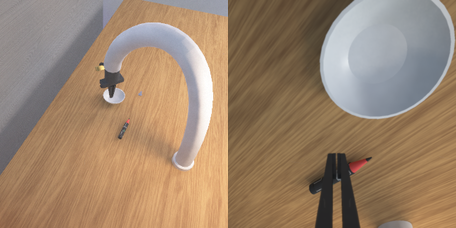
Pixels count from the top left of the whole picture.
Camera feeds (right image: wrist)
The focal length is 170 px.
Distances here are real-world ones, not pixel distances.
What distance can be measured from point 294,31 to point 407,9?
0.327 feet

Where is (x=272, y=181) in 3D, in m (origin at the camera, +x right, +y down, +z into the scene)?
(-0.125, 0.121, 0.292)

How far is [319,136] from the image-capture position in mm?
236

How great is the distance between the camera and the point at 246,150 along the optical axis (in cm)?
24.3

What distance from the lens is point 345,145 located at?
24.9cm

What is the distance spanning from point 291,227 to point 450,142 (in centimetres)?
41.0

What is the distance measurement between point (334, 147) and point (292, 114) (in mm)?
81

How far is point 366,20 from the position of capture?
14.6 cm

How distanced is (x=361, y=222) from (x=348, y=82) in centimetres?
38.5

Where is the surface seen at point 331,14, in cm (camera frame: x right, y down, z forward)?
(-1.0, -8.9, 14.9)

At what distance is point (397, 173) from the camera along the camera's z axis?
300 mm

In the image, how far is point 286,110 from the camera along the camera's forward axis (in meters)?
0.205

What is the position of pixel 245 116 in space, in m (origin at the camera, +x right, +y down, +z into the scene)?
(-0.123, 0.004, 0.207)

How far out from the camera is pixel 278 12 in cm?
14.5

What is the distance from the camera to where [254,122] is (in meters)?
0.214

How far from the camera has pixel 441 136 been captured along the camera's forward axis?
251mm
